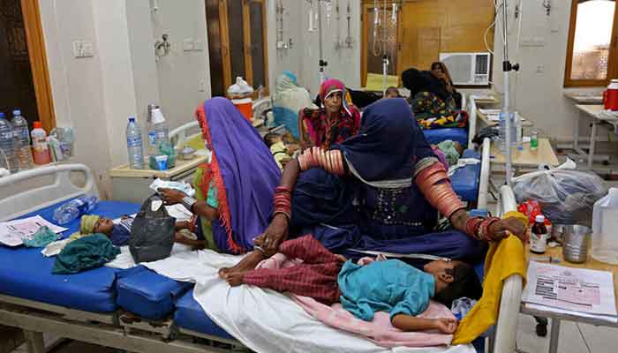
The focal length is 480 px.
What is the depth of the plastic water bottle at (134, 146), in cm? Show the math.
Endpoints: (132, 116), (136, 168)
True size ≈ 36.2 cm
Size in pixels = √((136 − 132)² + (168 − 116)²) = 52 px
Distance = focal length × true size ÷ size in pixels = 480 × 36.2 ÷ 52 = 334.2 cm
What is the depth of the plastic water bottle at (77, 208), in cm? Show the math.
Endpoints: (52, 220), (95, 197)
True size ≈ 29.1 cm
Size in pixels = √((95 − 52)² + (220 − 197)²) = 49 px
Distance = focal length × true size ÷ size in pixels = 480 × 29.1 ÷ 49 = 285.1 cm
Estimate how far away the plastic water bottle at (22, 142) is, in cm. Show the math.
Endpoints: (17, 108), (27, 168)
True size ≈ 36.8 cm
Size in pixels = √((27 − 17)² + (168 − 108)²) = 61 px
Distance = focal length × true size ÷ size in pixels = 480 × 36.8 ÷ 61 = 289.6 cm
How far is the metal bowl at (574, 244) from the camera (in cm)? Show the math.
Endpoints: (576, 224), (576, 263)
True size ≈ 14.4 cm
Size in pixels = 263 − 224 = 39 px
Distance = focal length × true size ÷ size in pixels = 480 × 14.4 ÷ 39 = 177.2 cm
